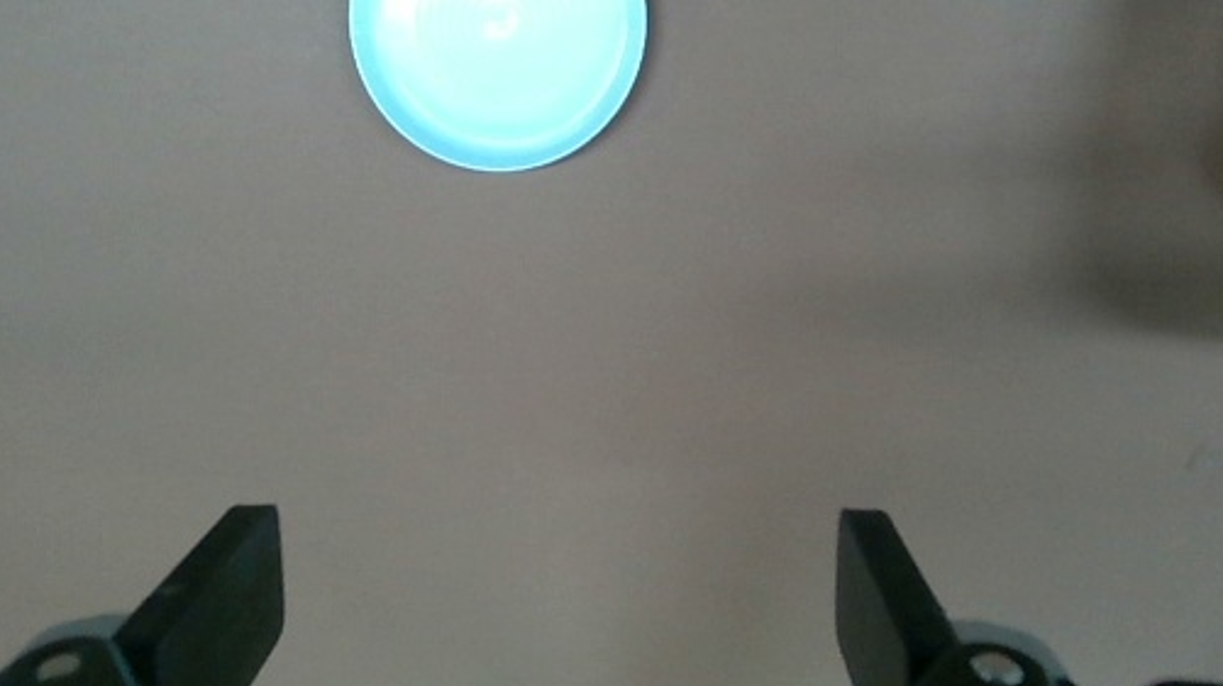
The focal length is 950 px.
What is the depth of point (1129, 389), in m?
0.608
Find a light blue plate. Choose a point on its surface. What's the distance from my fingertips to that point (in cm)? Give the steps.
Where the fingertips would meet: pixel (558, 563), depth ≈ 16.4 cm
Light blue plate: pixel (499, 10), depth ≈ 59.1 cm
Ahead = object depth − fingertip depth = 59.1 − 16.4 = 42.7 cm
Right of the fingertips ≈ -6.4 cm
Down from the fingertips ≈ -18.4 cm
Distance = √(ahead² + right² + down²) = √(42.7² + (-6.4)² + (-18.4)²) = 46.9 cm
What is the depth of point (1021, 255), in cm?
59.9
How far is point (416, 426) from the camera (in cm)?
64.5
